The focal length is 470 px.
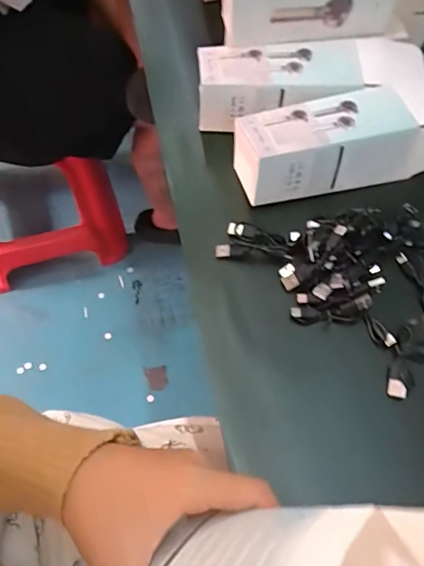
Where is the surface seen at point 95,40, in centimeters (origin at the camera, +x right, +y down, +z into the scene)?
(-14.5, -30.3, 58.7)

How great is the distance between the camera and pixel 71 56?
0.581 m

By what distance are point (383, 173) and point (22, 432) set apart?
384 mm

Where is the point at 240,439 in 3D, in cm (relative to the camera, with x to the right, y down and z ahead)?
(2.3, 12.8, 38.9)

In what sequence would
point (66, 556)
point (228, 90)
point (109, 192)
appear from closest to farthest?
point (66, 556) < point (228, 90) < point (109, 192)

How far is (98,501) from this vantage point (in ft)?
0.853

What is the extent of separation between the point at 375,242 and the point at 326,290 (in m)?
0.068

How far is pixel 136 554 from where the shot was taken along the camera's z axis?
0.251m

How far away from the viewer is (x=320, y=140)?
16.44 inches

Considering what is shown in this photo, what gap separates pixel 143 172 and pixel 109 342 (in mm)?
428

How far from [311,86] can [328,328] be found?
0.792 ft

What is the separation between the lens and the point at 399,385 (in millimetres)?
363

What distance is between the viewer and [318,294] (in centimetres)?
39.4

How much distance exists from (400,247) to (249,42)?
0.256 m

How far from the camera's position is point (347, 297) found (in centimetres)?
38.8

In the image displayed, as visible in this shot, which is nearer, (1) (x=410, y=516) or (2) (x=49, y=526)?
(1) (x=410, y=516)

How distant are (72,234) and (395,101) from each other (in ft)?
2.803

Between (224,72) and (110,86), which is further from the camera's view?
(110,86)

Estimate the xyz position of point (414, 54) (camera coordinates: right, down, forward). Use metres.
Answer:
(0.209, -0.235, 0.481)

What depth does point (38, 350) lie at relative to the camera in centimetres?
118.6

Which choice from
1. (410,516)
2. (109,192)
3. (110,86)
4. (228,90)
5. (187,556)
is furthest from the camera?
(109,192)

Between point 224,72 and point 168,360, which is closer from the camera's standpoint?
point 224,72

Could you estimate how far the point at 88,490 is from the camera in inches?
10.32
